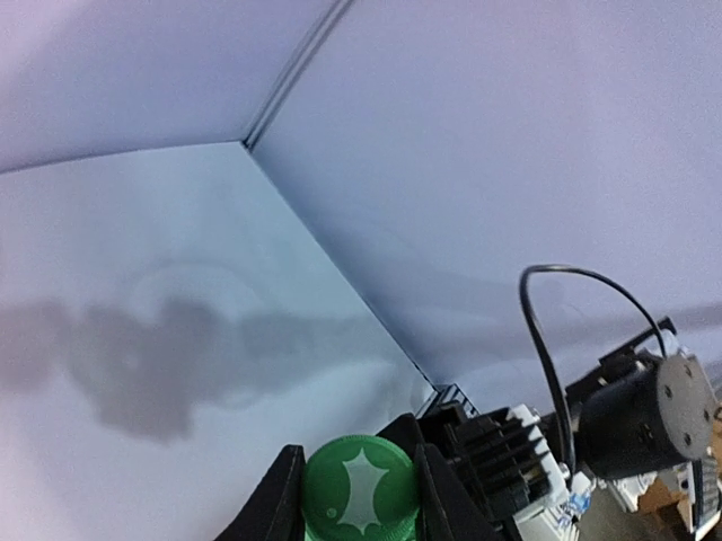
- I'd like the distance from the camera to the green cap at (359, 504). [cm] Use a full sentence.
- The distance between the camera and the green cap at (359, 504) comes out to 7.8 centimeters.
- Which is farther out, the spot at pixel (411, 396) or the spot at pixel (47, 225)? Use a full sentence.
- Measured from the camera, the farther of the spot at pixel (411, 396) and the spot at pixel (47, 225) is the spot at pixel (411, 396).
- How long would a straight line from the spot at pixel (411, 396) to the green cap at (359, 504) be in cm? Use a full sentence.
- A straight line from the spot at pixel (411, 396) to the green cap at (359, 504) would be 64.7 centimeters long.
- hey which is further back, the spot at pixel (534, 70) or the spot at pixel (414, 91)
Use a full sentence.
- Seen from the camera, of the spot at pixel (534, 70) and the spot at pixel (414, 91) the further one is the spot at pixel (414, 91).
- Check whether the distance from the camera to the spot at pixel (614, 423) is below 11 centimeters. True or false?
- False
- how far is it the spot at pixel (148, 440) to the spot at pixel (47, 225)
[cm] Use a full sentence.
- The 3D distance between the spot at pixel (148, 440) and the spot at pixel (47, 225) comes to 33.6 centimeters.
- I'm checking: the spot at pixel (46, 97) further than 100 centimeters from the camera? True or false?
- False
- Distance of the spot at pixel (148, 440) from the lens in cm? Use a full sentence.
- From the look of it, the spot at pixel (148, 440) is 37.5 centimeters from the camera.
